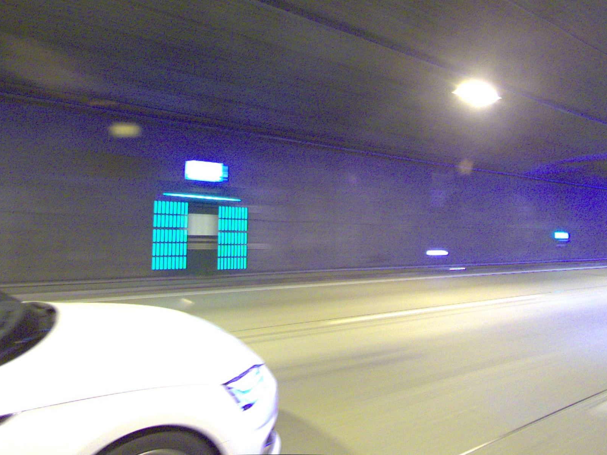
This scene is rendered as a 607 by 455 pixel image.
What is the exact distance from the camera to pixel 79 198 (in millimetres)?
8758

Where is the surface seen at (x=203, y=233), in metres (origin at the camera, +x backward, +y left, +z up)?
(-10.60, 2.87, -0.16)

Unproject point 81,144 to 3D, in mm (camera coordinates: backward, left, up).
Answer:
(-8761, 5360, 1926)

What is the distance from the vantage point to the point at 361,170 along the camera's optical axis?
13745mm

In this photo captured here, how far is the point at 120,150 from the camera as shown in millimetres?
9288

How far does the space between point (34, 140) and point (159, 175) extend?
284cm

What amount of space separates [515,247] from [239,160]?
14939 millimetres

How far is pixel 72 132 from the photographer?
8.71 meters

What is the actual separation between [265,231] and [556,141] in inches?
463

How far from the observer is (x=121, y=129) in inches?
367

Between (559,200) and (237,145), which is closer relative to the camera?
(237,145)

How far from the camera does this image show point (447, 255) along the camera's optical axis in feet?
53.4

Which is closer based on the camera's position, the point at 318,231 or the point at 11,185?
the point at 11,185

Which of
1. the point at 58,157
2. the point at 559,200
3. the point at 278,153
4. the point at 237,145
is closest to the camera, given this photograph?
the point at 58,157

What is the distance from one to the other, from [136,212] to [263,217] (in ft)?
12.1

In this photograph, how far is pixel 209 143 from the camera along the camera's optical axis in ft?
34.9

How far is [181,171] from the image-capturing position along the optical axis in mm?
10140

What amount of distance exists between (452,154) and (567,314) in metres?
9.94

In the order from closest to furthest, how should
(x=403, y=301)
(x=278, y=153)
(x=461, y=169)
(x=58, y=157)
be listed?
1. (x=403, y=301)
2. (x=58, y=157)
3. (x=278, y=153)
4. (x=461, y=169)

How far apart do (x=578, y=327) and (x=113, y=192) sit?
32.4 ft

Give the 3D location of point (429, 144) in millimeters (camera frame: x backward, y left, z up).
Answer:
(-14564, -4785, 3064)

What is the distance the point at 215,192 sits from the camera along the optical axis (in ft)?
34.8

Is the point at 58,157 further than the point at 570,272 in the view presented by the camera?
No
